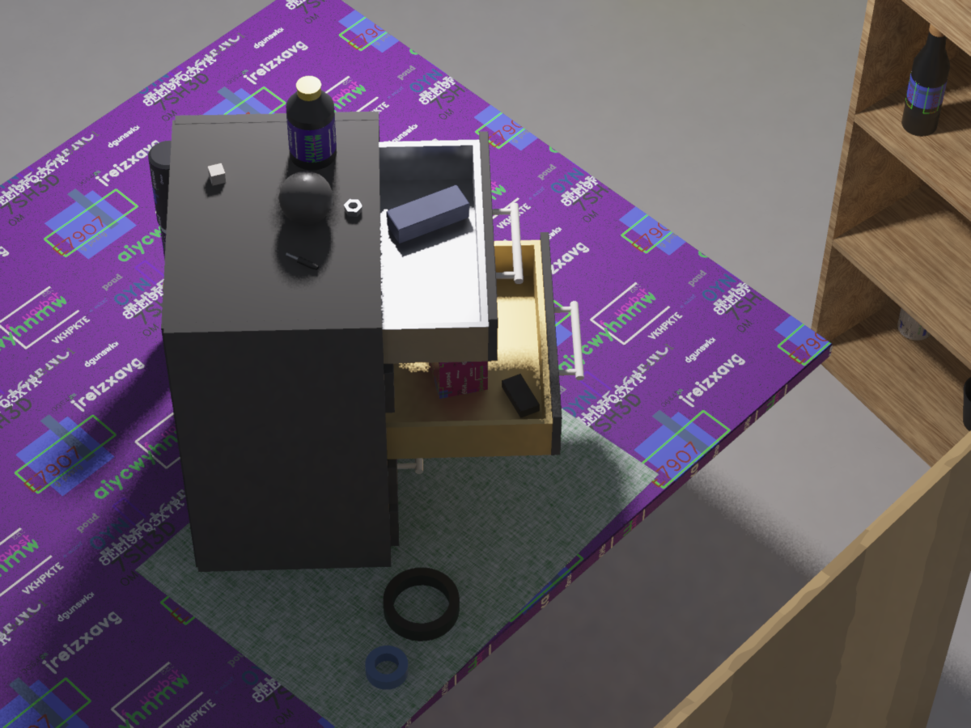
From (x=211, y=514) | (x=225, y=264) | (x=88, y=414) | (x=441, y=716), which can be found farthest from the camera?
(x=441, y=716)

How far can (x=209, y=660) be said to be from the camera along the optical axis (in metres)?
3.327

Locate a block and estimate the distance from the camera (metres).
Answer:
(217, 174), 3.150 metres

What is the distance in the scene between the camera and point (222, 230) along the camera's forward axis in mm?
3114

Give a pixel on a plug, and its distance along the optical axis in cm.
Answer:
(303, 261), 307.4 cm

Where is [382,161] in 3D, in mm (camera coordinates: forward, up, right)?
(3271, 264, -134)

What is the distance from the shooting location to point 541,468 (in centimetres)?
352.7

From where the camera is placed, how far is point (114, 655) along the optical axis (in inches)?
131.12

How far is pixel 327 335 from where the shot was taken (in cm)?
302.7

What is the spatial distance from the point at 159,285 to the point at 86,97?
1.484 metres

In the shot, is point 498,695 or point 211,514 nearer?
point 211,514

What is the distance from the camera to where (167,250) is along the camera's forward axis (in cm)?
309.4

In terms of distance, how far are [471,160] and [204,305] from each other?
17.50 inches

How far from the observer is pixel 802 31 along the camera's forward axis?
5250 mm

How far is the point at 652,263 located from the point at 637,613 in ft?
2.706

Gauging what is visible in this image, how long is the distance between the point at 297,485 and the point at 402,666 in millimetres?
278

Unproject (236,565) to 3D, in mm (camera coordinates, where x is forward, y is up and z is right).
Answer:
(3404, -273, -337)

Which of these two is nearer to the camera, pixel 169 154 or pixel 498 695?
pixel 169 154

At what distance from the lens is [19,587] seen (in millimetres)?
3396
